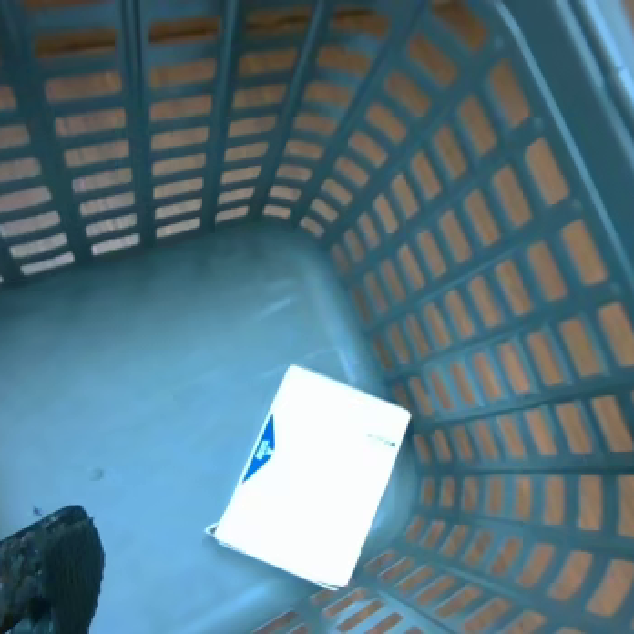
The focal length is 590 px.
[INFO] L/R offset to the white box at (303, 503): left 2.3 inches
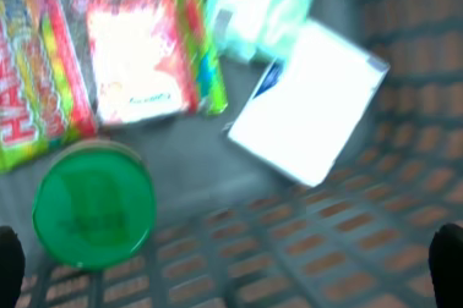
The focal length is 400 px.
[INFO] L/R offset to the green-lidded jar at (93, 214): left 2.9 inches
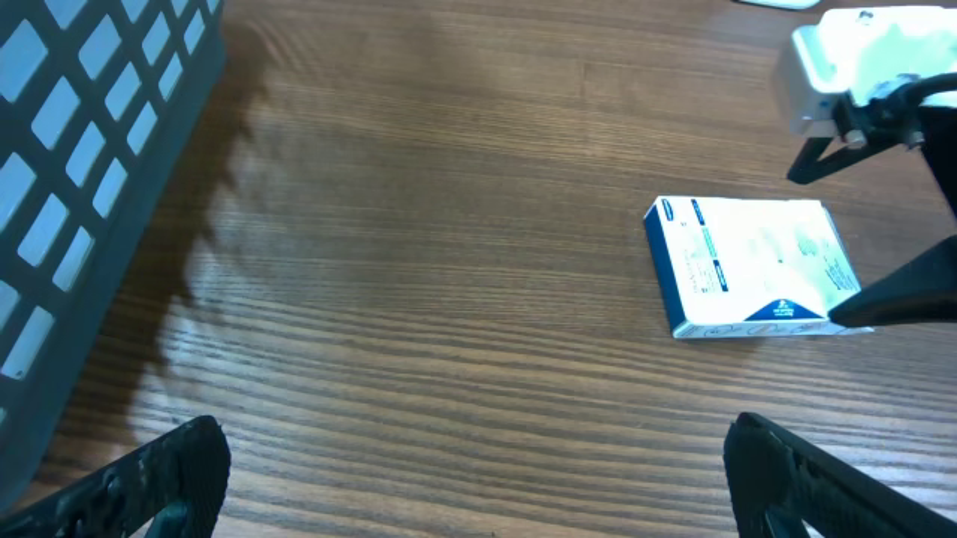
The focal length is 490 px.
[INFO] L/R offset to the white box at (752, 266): right 5.9 inches
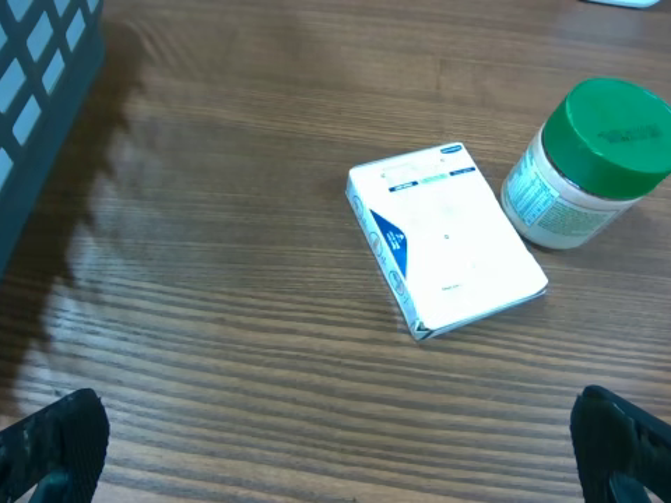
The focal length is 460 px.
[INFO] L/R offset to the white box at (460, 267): right 2.6 inches
